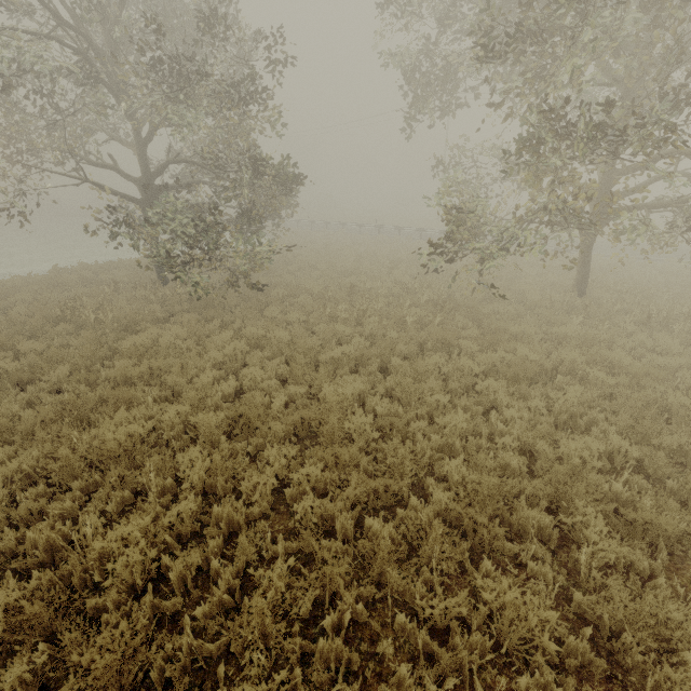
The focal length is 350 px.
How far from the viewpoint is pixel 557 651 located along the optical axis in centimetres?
328

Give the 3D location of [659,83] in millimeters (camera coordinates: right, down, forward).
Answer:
(6993, -5838, 7703)

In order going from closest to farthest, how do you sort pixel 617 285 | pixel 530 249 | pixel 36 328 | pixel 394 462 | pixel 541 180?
pixel 394 462 < pixel 541 180 < pixel 530 249 < pixel 36 328 < pixel 617 285

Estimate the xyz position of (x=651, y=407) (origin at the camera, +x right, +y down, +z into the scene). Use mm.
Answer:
(5423, 1100, 6121)

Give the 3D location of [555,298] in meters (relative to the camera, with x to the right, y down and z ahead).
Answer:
(7.41, -1.66, 12.20)

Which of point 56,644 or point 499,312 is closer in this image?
point 56,644

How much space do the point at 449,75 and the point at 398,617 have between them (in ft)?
48.5

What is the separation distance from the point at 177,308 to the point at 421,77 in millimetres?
11472

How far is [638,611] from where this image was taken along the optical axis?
3205mm

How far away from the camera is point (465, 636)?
10.2 feet

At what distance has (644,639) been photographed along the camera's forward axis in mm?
3123

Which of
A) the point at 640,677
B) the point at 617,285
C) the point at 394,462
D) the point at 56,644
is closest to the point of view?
the point at 640,677

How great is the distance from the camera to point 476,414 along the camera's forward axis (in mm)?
6566

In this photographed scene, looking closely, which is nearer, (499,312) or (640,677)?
(640,677)

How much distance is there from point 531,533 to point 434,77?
14.0 meters

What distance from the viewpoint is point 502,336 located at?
9.22 m

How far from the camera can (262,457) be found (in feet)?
18.2

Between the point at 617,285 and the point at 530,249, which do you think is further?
the point at 617,285

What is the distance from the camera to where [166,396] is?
700cm

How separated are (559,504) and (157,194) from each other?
15135 millimetres

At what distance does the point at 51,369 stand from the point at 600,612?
10.1 meters

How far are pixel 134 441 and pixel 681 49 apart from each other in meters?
12.7

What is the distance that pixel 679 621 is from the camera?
10.6ft
